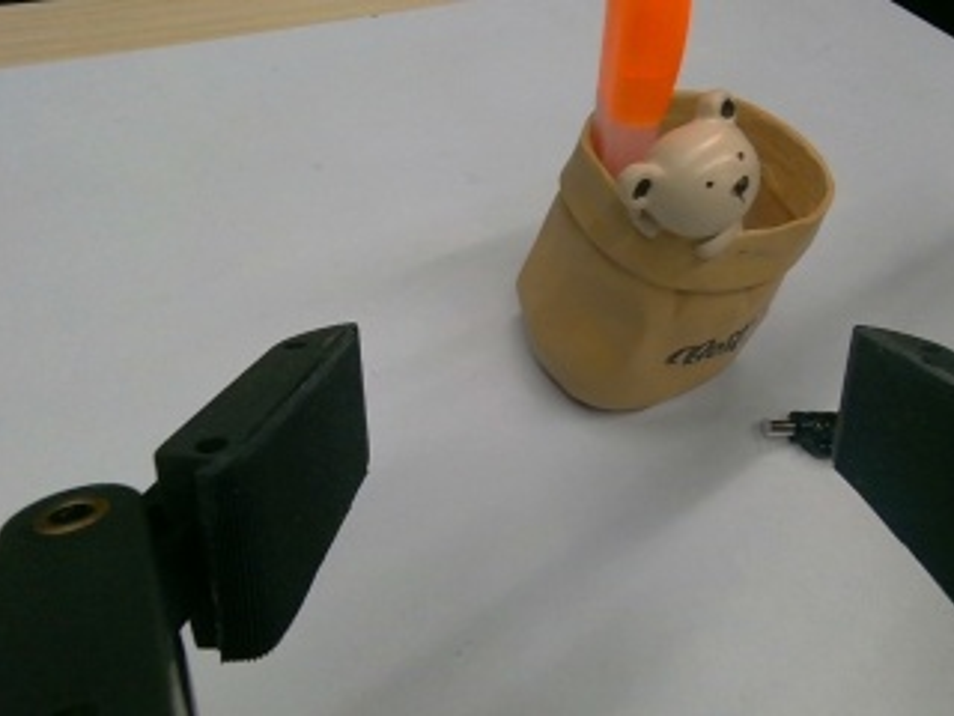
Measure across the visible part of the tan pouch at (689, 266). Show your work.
True size ~ 7.3 cm
Endpoints: (562, 187), (764, 314)
Apparent size = sqrt((764 - 562)**2 + (314 - 187)**2) = 239 px
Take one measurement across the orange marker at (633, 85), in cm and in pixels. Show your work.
True size ~ 1.7 cm
Endpoints: (601, 82), (672, 90)
Apparent size = sqrt((672 - 601)**2 + (90 - 82)**2) = 71 px
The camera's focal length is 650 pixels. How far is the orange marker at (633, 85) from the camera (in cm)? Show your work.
Depth = focal length * true size / apparent size = 650 * 1.7 / 71 = 15.6 cm
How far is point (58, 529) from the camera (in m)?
0.063
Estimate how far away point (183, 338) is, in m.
0.207
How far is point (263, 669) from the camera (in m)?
0.155
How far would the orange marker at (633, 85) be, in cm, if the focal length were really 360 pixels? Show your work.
Depth = focal length * true size / apparent size = 360 * 1.7 / 71 = 8.6 cm
